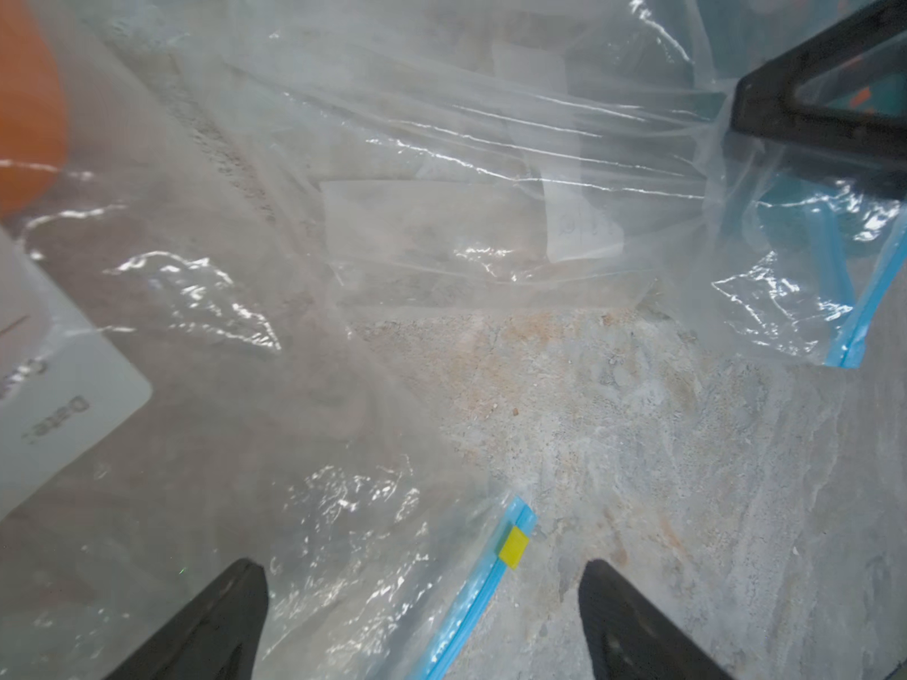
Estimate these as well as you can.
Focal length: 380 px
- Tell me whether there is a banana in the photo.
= No, there is no banana in view.
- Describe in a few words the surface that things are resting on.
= A mottled grey, stone-like surface
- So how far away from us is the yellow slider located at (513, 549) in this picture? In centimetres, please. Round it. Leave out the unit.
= 17
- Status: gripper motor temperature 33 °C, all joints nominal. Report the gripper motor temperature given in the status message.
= The gripper motor temperature is 33 °C.
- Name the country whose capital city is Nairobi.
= Kenya, in East Africa
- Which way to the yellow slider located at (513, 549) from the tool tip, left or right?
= right
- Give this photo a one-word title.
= Bags
